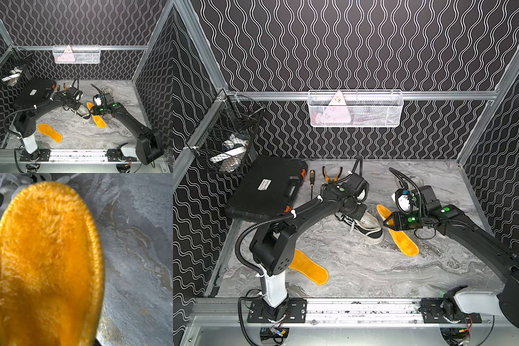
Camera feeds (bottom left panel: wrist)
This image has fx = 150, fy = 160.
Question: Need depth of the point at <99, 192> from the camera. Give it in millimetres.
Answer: About 221 millimetres

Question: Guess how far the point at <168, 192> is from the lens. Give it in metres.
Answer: About 0.206 metres

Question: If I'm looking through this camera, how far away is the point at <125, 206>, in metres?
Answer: About 0.215 metres

